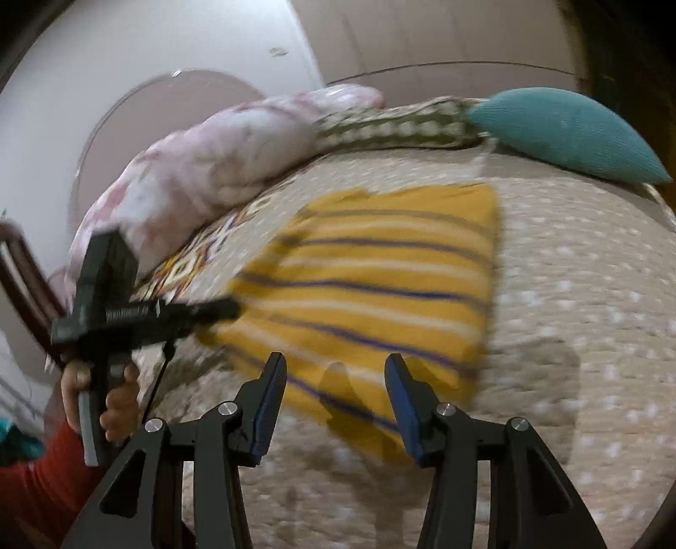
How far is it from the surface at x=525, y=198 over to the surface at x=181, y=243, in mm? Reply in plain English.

About 694 mm apart.

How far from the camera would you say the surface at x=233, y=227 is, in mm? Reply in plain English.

About 508 mm from the camera.

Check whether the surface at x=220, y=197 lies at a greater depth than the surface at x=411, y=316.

Yes

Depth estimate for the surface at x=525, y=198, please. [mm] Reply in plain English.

About 288 mm.

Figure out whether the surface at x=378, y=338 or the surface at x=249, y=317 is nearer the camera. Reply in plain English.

The surface at x=378, y=338 is closer to the camera.

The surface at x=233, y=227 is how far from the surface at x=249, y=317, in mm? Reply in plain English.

Close to 347 mm.

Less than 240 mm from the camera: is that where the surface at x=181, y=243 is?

No

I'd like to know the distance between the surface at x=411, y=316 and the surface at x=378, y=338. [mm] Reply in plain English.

That's roughly 27 mm.

